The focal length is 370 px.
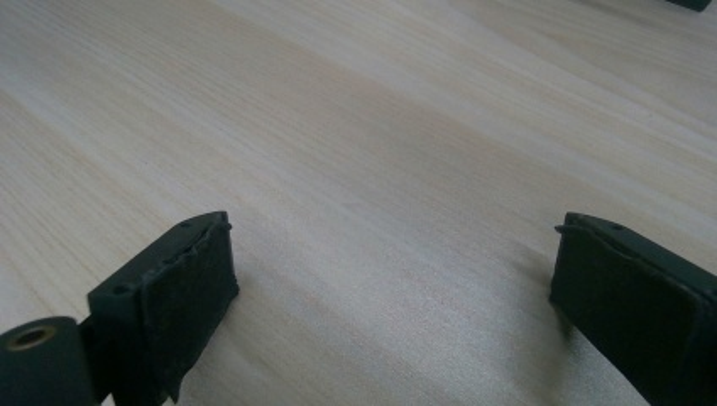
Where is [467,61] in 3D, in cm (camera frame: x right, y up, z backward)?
(4.3, 5.5, -14.3)

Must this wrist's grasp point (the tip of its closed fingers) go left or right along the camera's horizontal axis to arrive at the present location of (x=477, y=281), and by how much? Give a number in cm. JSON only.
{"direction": "right", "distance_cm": 2.5}

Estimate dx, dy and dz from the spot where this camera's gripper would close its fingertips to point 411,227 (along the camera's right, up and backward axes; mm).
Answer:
(7, -1, 2)

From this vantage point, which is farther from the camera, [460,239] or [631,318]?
[460,239]

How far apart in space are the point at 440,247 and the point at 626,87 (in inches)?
3.92

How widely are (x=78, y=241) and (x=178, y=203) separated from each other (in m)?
0.03

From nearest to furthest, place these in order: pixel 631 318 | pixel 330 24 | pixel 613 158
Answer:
pixel 631 318 < pixel 613 158 < pixel 330 24

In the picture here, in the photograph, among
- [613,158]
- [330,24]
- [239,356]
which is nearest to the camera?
[239,356]

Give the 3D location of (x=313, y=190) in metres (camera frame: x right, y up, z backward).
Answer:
(-0.014, 0.004, -0.116)

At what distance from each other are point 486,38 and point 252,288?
0.430 ft

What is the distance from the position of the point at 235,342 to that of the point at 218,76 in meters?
0.10

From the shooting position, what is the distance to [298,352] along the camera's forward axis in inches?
3.70

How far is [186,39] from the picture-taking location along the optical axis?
14.9 cm

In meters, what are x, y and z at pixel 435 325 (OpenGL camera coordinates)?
(0.021, -0.033, -0.097)

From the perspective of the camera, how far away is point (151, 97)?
0.14m

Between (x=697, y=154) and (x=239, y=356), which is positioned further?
(x=697, y=154)

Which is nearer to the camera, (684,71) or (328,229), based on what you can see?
(328,229)

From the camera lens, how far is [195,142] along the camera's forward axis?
12.5 centimetres

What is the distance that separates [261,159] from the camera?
0.12 metres

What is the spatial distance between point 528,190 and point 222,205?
0.315ft

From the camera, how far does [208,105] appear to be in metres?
0.13

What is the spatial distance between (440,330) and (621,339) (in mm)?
41

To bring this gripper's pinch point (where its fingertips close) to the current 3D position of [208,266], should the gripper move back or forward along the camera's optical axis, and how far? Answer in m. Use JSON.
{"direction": "back", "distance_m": 0.038}

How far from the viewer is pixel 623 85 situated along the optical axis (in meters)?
0.14

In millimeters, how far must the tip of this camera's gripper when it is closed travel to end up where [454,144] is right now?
37

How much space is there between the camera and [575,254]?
0.08 m

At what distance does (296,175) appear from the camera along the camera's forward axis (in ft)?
0.39
